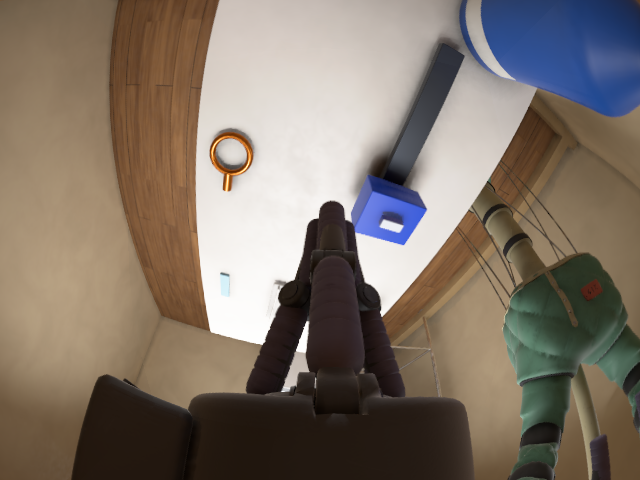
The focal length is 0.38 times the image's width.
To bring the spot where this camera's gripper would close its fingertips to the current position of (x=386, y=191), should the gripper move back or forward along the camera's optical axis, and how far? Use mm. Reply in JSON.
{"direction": "forward", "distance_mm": 214}

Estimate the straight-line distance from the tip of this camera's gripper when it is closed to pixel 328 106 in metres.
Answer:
0.284

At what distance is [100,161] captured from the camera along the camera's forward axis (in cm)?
115.4

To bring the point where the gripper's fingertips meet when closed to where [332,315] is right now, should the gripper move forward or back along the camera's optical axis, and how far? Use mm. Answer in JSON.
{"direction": "back", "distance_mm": 74}

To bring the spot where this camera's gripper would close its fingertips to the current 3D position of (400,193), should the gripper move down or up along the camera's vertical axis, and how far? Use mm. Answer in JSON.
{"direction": "up", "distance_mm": 68}

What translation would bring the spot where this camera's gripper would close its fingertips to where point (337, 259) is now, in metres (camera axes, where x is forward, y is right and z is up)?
(-0.050, 0.000, -0.010)

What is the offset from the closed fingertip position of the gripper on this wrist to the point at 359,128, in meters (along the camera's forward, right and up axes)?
(0.223, 0.056, 0.172)

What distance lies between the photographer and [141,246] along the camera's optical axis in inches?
74.74

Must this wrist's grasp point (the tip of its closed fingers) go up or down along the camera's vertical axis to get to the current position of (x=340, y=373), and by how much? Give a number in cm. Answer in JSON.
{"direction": "down", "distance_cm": 3.1}

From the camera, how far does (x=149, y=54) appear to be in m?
0.871

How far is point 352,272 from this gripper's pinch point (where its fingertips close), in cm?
5.2

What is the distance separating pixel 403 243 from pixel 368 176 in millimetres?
126

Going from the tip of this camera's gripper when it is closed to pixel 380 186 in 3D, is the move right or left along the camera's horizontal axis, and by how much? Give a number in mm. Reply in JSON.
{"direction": "right", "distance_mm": 84}

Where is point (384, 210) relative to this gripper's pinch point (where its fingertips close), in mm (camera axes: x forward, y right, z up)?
(222, 90, 40)

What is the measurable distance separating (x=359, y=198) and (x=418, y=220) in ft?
0.333

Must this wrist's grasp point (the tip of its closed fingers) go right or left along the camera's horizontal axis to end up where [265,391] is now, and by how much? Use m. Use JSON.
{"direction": "left", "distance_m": 0.026}

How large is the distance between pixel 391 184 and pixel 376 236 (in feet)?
0.287

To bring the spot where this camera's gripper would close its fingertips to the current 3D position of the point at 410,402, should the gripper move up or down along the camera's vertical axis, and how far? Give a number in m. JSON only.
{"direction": "down", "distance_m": 0.033}

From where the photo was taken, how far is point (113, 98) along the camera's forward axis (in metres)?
1.007

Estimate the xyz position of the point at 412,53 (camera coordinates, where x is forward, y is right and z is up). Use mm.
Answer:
(266, 135, 273)
